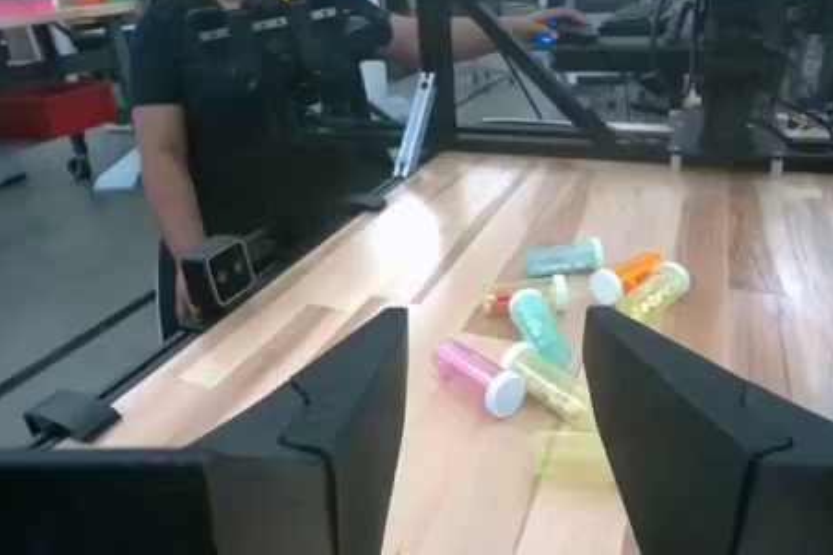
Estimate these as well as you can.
The pink bottle: nearer than 200 millimeters to the end effector's fingertips?
=> Nope
The white cap seen at (x=505, y=388): nearer than 520 millimeters to the end effector's fingertips?
=> Yep
